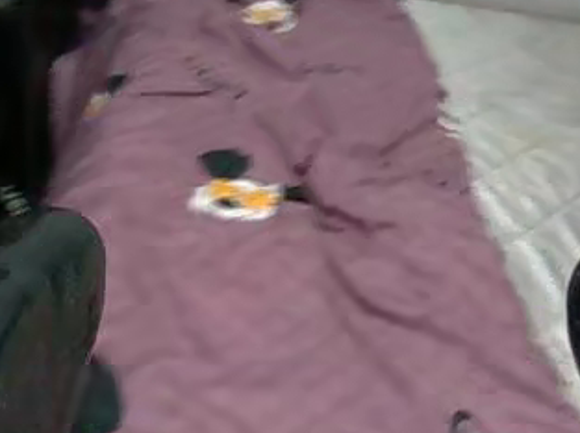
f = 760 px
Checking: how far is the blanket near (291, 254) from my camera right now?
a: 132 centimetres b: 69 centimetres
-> b
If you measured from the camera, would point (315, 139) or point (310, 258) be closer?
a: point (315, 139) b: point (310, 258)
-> b
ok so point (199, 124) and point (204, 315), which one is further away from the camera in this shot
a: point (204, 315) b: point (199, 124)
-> b
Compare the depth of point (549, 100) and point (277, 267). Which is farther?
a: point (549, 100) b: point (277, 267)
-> a
